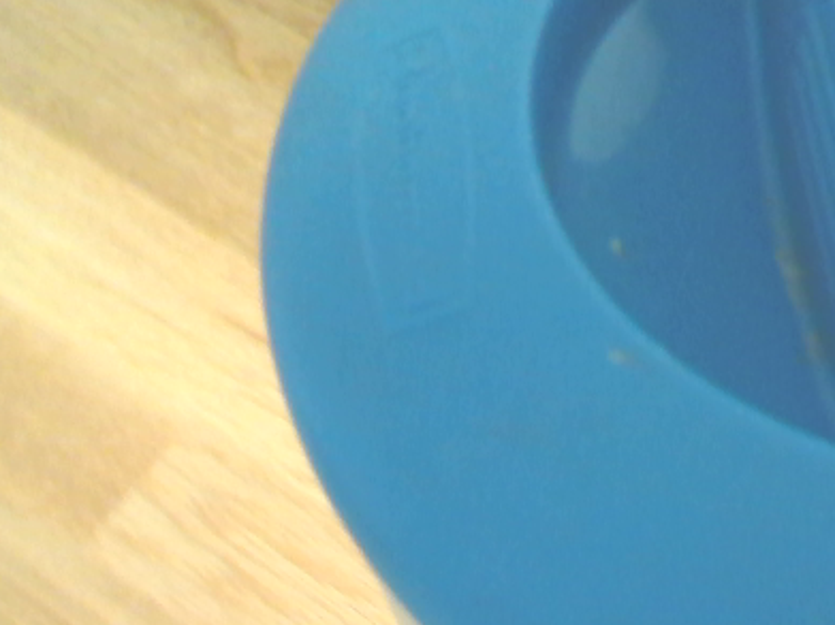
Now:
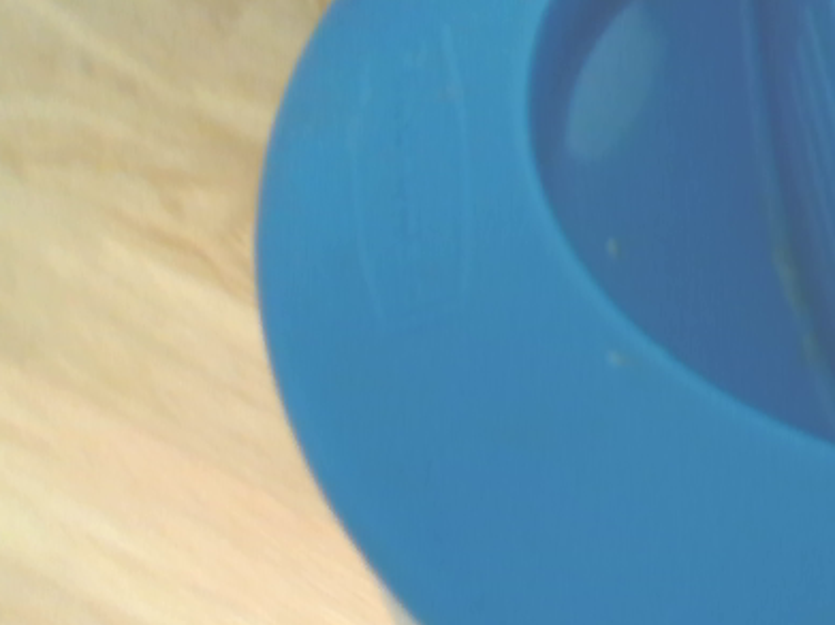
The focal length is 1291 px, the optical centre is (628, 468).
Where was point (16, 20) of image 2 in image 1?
out of view
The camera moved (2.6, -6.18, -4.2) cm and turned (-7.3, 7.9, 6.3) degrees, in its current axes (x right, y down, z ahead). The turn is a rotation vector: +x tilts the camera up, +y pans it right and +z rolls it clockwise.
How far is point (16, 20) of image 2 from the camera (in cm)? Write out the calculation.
Same point in image 1: out of view, so can't triangulate
Depth by eye ≈ 43.2 cm
